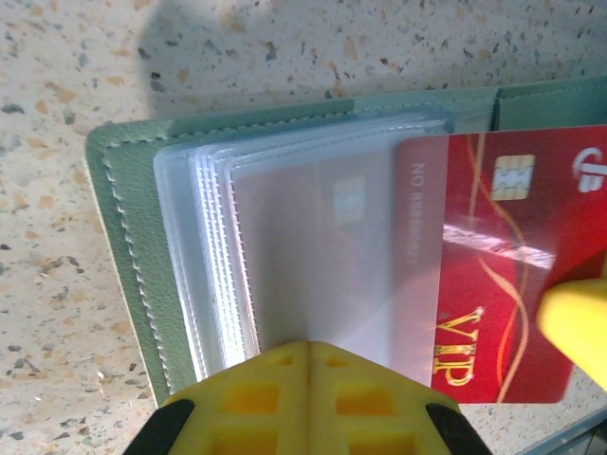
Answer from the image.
how far r the fingers from the red credit card at (x=493, y=285)
Report lengths in millimeters. Digits only.
Answer:
54
how far should the hand go to the side and up or down to be in front of the grey-green card holder at (x=121, y=238)
Report lengths in millimeters. Digits only. Use signs: + is right and down.
Answer:
-35, -40
